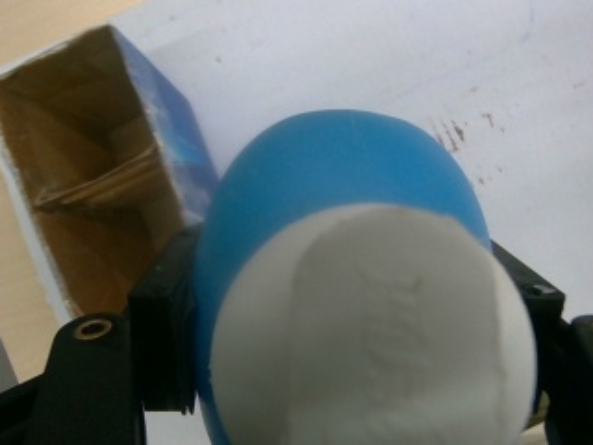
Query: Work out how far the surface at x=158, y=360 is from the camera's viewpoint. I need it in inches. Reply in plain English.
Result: The distance between the lens and the surface at x=158, y=360 is 2.9in.
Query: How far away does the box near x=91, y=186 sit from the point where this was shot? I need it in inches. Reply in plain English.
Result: The range from the camera to the box near x=91, y=186 is 11.5in.
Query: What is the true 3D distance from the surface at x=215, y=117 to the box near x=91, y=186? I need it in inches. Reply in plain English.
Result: The 3D distance between the surface at x=215, y=117 and the box near x=91, y=186 comes to 7.0in.
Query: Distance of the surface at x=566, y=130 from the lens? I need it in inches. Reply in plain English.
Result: From the viewpoint of this photo, the surface at x=566, y=130 is 16.6in away.
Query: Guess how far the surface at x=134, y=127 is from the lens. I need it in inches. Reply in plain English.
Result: The surface at x=134, y=127 lies at roughly 16.9in from the camera.
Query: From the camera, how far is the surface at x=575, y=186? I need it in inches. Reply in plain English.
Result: The depth of the surface at x=575, y=186 is 16.6in.
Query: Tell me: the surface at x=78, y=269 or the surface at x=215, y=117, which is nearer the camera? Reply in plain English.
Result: Between the surface at x=78, y=269 and the surface at x=215, y=117, the lens is nearest to the surface at x=78, y=269.
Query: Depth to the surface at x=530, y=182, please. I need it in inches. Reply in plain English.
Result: The depth at the surface at x=530, y=182 is 16.7in.
